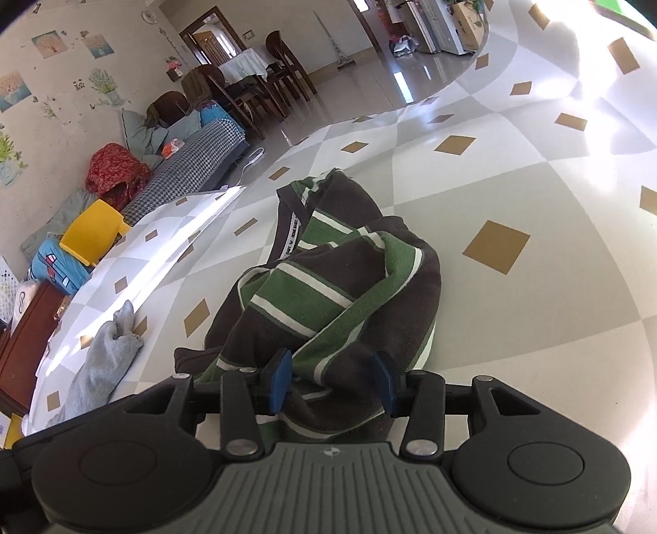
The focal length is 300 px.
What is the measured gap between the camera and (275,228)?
1.323 feet

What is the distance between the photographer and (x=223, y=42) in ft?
10.219

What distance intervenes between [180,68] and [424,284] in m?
3.821

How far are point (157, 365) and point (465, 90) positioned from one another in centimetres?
75.4

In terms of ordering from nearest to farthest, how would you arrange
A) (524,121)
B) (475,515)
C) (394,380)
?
(475,515) → (394,380) → (524,121)

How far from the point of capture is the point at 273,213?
1.524 feet

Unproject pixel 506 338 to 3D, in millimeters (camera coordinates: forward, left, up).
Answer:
(165, -109, -33)

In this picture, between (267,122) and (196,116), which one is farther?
(267,122)

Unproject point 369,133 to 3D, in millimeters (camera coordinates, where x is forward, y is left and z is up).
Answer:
(571, -80, 311)

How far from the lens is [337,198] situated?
221 mm

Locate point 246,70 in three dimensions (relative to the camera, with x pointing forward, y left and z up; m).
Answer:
(2.061, 0.714, 1.823)

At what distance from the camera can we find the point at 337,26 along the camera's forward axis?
3267 millimetres

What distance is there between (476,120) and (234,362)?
0.428 m

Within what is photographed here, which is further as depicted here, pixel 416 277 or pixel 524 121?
pixel 524 121

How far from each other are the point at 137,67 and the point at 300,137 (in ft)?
6.512

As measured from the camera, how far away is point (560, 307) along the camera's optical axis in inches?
6.04

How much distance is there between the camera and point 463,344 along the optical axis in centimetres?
18.0

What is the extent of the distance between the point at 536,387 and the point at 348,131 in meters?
0.639

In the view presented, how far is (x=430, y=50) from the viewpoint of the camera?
6.644 feet

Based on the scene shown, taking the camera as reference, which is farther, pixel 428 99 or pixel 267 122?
pixel 267 122

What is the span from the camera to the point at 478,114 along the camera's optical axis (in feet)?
1.325

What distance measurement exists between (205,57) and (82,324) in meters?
4.182

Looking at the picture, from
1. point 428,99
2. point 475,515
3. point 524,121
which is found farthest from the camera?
point 428,99
